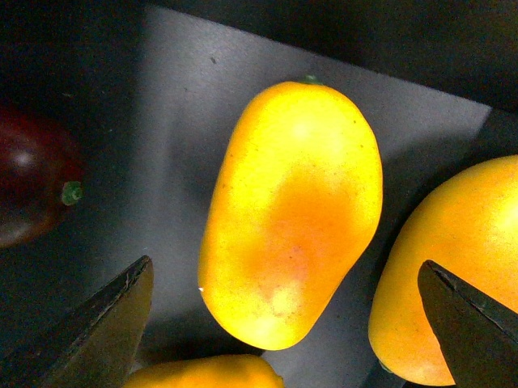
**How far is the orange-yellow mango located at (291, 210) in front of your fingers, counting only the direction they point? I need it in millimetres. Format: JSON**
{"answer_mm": 15}

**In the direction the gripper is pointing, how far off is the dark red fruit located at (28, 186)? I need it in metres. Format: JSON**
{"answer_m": 0.021}

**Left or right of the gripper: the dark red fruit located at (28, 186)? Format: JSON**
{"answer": "left"}

